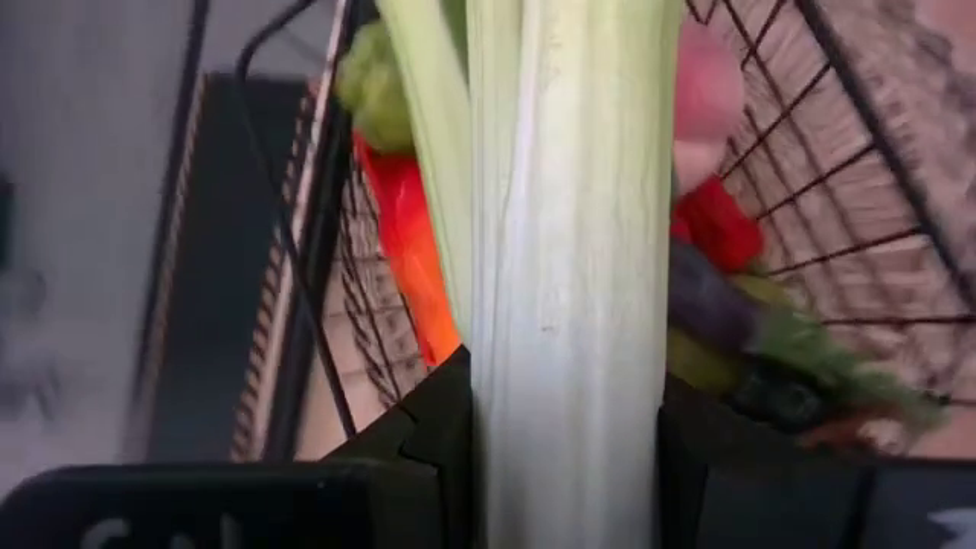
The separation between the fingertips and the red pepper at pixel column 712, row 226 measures 16.9 centimetres.
